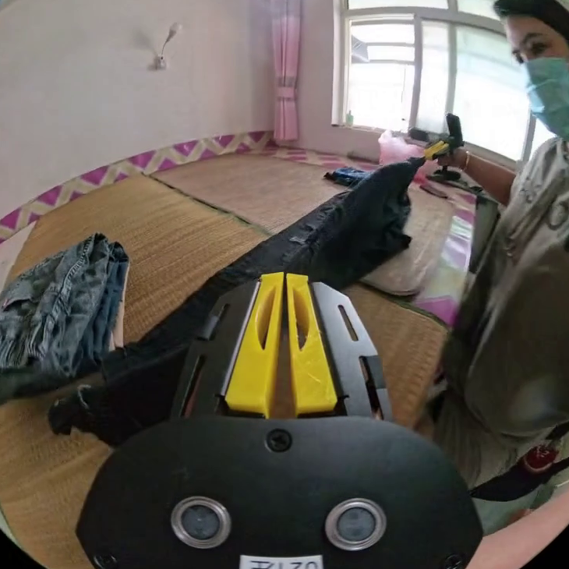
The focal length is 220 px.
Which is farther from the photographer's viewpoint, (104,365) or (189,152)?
(189,152)

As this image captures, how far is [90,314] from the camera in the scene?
340 mm

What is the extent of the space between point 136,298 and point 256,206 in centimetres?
68.4

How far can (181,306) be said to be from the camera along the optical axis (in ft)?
1.58

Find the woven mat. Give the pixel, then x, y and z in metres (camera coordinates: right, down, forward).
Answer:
(165,235), at (-0.457, -0.185, 0.763)

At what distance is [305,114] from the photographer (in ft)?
7.64

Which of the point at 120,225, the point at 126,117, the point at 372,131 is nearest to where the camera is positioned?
the point at 120,225

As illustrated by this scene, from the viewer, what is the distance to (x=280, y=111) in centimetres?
233.4

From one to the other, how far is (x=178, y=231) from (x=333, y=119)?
247.7 cm

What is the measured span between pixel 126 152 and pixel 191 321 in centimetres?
232.3

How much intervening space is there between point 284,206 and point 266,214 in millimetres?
125

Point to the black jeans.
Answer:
(344, 235)

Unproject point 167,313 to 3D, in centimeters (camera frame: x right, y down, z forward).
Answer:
(-27.1, 7.0, 46.8)

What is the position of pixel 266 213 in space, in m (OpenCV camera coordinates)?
(-0.076, -0.307, 0.920)

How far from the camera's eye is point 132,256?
0.65m

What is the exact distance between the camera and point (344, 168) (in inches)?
55.77

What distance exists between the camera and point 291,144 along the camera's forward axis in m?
2.75

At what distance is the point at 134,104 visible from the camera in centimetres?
141.7

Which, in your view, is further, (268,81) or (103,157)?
(268,81)
